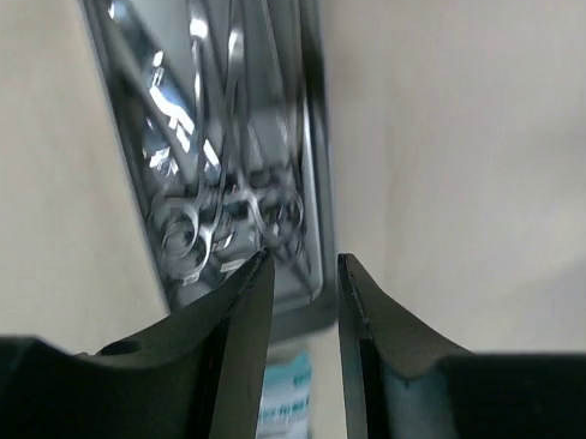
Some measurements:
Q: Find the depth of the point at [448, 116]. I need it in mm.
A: It's roughly 256 mm from the lens.
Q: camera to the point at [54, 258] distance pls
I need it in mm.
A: Roughly 226 mm from the viewpoint.
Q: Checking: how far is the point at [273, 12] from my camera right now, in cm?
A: The depth is 20.5 cm.
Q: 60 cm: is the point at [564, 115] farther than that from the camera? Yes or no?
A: No
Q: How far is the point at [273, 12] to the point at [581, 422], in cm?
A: Roughly 20.6 cm.
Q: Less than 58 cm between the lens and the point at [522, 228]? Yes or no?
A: Yes
